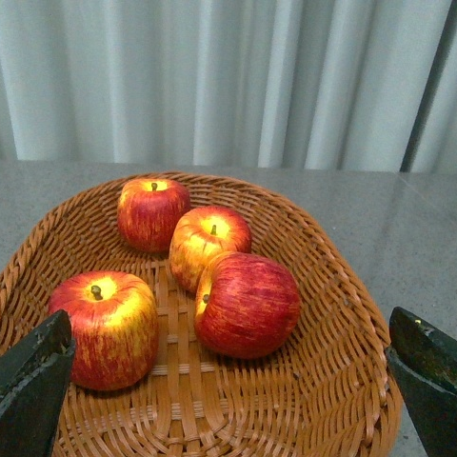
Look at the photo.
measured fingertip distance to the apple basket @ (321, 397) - 6 inches
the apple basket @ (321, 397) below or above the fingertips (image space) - below
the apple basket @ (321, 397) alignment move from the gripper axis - right: 3 inches, then down: 5 inches
